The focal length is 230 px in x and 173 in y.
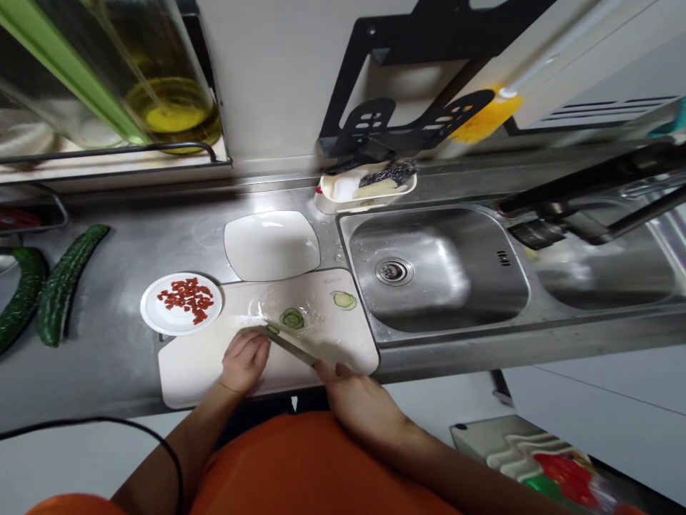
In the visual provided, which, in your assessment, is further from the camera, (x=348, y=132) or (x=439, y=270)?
(x=439, y=270)

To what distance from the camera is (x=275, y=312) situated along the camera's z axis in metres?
0.414

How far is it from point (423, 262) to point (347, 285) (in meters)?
0.361

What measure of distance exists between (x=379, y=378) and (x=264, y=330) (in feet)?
0.897

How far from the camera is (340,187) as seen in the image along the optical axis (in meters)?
0.442

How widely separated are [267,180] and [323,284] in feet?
0.979

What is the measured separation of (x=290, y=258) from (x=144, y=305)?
296mm

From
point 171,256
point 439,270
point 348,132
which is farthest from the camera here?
point 439,270

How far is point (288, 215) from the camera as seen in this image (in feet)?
1.416

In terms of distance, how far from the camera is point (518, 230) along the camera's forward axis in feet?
1.376

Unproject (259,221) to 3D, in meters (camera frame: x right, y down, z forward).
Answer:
(-0.159, -0.094, 0.413)

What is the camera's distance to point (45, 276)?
0.301 m

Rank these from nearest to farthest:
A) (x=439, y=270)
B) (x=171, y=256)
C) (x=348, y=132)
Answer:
1. (x=348, y=132)
2. (x=171, y=256)
3. (x=439, y=270)

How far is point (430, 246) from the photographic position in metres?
0.756

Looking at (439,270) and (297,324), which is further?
(439,270)

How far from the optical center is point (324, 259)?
468 mm

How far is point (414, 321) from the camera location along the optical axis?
0.691 meters

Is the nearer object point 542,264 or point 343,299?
point 343,299

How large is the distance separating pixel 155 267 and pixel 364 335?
17.81 inches

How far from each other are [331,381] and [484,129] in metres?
0.490

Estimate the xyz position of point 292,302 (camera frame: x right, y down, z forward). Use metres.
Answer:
(-0.097, 0.116, 0.431)

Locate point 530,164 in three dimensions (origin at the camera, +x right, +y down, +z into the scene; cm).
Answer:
(39.3, -27.6, 63.7)

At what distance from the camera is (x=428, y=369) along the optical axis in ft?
1.702
